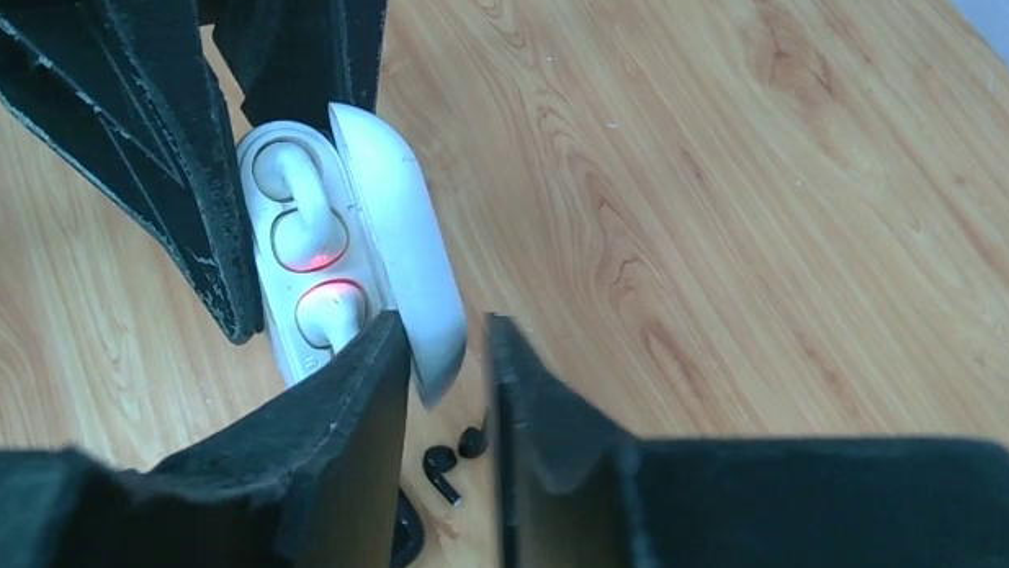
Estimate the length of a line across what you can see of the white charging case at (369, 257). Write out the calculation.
Physical span ≈ 3.8 cm
Edge pixels: (263, 290), (442, 236)
Span in the image = √((442 - 263)² + (290 - 236)²) = 187 px
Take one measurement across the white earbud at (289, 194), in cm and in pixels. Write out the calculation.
Physical span ≈ 2.7 cm
Edge pixels: (268, 146), (321, 267)
Span in the image = √((321 - 268)² + (267 - 146)²) = 132 px
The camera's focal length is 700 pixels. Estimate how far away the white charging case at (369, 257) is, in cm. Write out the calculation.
Distance from the camera = focal length × physical span / span in the image = 700 × 3.8 / 187 = 14.2 cm
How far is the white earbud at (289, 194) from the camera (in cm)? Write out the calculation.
Distance from the camera = focal length × physical span / span in the image = 700 × 2.7 / 132 = 14.3 cm
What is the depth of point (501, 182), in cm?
43.9
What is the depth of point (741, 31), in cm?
49.8
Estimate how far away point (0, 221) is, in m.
0.41
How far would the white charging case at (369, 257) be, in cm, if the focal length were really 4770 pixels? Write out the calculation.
Distance from the camera = focal length × physical span / span in the image = 4770 × 3.8 / 187 = 96.9 cm
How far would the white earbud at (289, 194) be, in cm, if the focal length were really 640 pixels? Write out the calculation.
Distance from the camera = focal length × physical span / span in the image = 640 × 2.7 / 132 = 13.1 cm
